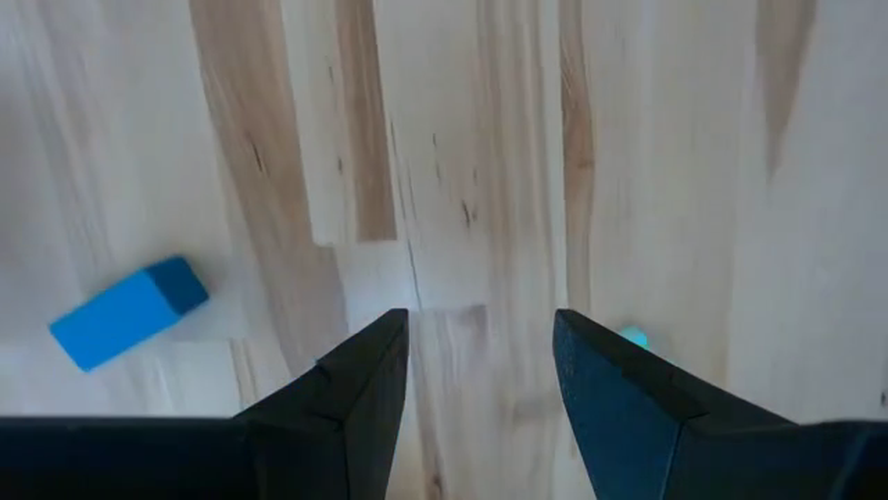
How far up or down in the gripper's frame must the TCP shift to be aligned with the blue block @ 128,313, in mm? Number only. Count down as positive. 42
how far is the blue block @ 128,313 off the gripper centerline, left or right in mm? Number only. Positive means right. -161
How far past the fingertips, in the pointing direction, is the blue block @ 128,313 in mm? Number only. 90
